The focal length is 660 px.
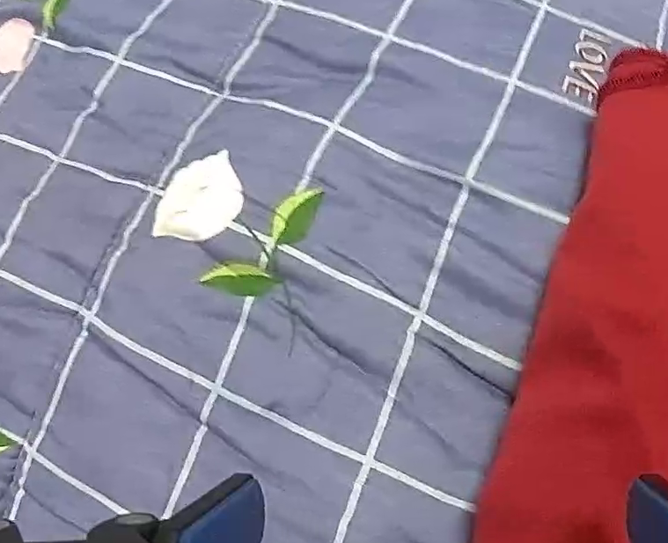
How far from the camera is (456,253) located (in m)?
0.285

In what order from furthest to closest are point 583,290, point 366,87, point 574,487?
1. point 366,87
2. point 583,290
3. point 574,487

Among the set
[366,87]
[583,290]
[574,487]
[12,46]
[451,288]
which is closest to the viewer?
[574,487]

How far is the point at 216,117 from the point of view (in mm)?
330

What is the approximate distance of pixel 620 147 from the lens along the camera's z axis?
0.279 metres

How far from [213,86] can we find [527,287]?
195mm

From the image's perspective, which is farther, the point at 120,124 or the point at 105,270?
the point at 120,124

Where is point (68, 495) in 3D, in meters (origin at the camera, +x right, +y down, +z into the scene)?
(-0.122, 0.095, 0.262)

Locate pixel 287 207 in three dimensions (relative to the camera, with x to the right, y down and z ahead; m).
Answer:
(-0.022, -0.030, 0.300)

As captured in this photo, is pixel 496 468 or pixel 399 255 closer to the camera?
pixel 496 468

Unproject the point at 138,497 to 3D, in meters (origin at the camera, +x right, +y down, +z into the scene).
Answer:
(-0.086, 0.094, 0.260)

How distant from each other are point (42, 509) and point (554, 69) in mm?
333

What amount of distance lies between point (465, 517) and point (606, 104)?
205mm

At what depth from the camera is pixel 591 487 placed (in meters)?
0.219

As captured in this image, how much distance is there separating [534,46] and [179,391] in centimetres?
25.2

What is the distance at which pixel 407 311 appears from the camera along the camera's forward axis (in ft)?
0.910

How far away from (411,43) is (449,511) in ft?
0.779

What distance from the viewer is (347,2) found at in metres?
0.353

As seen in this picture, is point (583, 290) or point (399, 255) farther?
point (399, 255)

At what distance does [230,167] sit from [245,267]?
0.181 feet

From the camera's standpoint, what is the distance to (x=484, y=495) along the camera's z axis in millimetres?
236

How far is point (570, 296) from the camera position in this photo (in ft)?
0.832

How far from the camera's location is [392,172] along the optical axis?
0.996 feet
